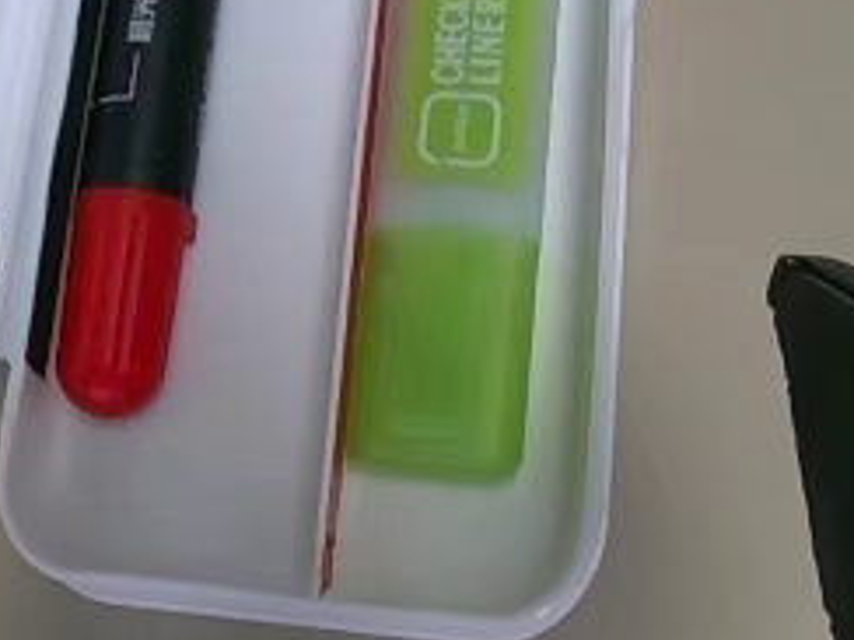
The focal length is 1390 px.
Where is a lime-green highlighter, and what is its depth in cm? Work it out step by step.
Position in the image: (456, 169)
Edge pixels: (376, 132), (544, 145)
Span in the image = √((544 - 376)² + (145 - 132)²) = 169 px
True span ≈ 2.5 cm
Depth = focal length · true span / span in the image = 1390 · 2.5 / 169 = 20.6 cm
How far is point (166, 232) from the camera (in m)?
0.206
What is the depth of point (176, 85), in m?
0.211
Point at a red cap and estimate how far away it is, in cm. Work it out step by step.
Position in the image: (131, 232)
Edge pixels: (112, 418), (137, 189)
Span in the image = √((137 - 112)² + (418 - 189)²) = 230 px
True span ≈ 3.4 cm
Depth = focal length · true span / span in the image = 1390 · 3.4 / 230 = 20.5 cm
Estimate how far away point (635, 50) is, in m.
0.216
